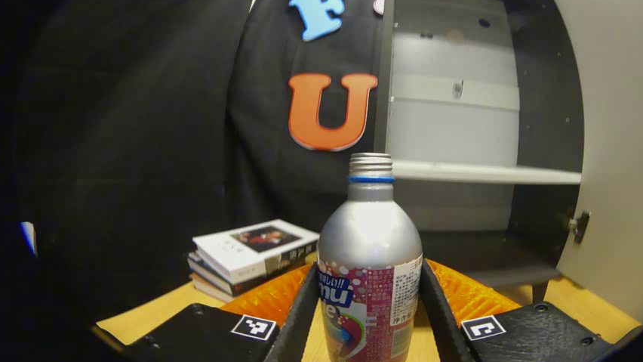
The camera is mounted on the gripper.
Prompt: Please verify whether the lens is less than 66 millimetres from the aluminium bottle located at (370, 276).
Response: no

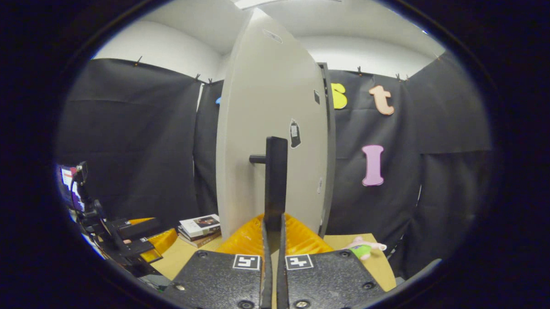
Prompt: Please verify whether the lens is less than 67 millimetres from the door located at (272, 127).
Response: no

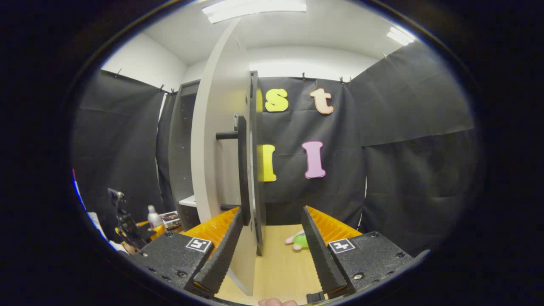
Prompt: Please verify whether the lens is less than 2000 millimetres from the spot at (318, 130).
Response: yes

